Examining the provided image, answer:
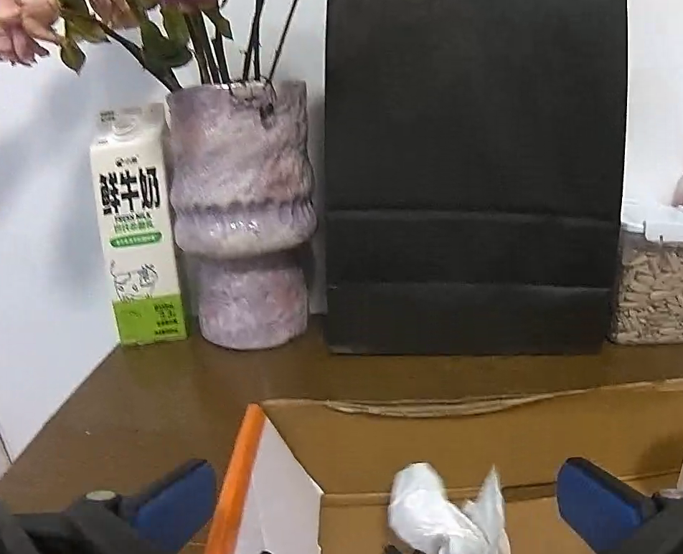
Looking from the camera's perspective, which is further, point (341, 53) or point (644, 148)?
point (644, 148)

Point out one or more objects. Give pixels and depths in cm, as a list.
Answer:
- milk carton [137, 230]: 48.5 cm
- crumpled white tissue [450, 525]: 21.5 cm
- open cardboard box [463, 416]: 27.1 cm
- black paper bag [475, 166]: 42.6 cm

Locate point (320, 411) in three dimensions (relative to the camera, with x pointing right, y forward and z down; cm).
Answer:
(-1.1, 27.1, 6.9)

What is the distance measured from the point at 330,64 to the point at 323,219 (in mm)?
144

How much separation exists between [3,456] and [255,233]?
661 millimetres

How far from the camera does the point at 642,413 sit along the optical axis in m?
0.268

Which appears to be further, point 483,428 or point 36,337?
point 36,337

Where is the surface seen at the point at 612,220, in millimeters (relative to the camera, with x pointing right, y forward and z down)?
(230, 417, -53)

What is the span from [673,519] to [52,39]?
457 mm

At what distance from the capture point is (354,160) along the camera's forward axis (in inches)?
17.17

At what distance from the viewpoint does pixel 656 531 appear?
0.072 m

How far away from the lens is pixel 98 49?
1.740ft

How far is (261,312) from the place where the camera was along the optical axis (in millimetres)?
484

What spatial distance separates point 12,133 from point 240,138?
37.1cm

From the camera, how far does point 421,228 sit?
0.445m

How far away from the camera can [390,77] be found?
415 millimetres

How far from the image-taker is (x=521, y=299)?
1.472 feet
